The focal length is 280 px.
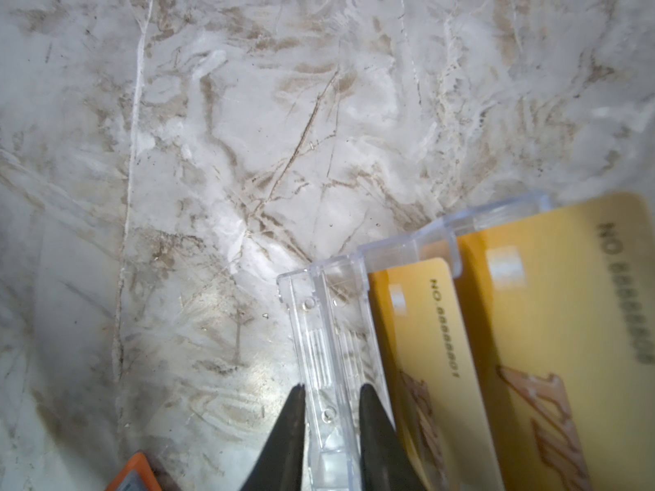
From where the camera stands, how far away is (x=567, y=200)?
0.145m

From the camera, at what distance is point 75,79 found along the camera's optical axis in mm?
229

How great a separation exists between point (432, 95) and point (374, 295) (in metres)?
0.126

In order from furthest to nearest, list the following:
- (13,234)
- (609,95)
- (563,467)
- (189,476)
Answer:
(13,234) > (189,476) > (609,95) > (563,467)

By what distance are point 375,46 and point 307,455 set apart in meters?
0.241

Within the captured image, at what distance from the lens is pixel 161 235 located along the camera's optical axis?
20.0 cm

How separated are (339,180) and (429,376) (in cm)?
12.0

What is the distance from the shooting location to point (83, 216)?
0.217 m

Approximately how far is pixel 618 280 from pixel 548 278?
1.1 cm

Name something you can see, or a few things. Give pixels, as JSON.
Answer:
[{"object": "clear acrylic stand", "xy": [318, 323]}]

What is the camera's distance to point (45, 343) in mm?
218

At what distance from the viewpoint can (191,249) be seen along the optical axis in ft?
0.636

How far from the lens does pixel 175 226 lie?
19.8cm

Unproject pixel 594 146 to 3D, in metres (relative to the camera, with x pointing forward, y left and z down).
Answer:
(0.144, -0.143, -0.050)

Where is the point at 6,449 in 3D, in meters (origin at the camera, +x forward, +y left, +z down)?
(0.219, 0.248, 0.148)

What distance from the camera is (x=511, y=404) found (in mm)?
73

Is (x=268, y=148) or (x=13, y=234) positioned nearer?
(x=268, y=148)

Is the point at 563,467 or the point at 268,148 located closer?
the point at 563,467
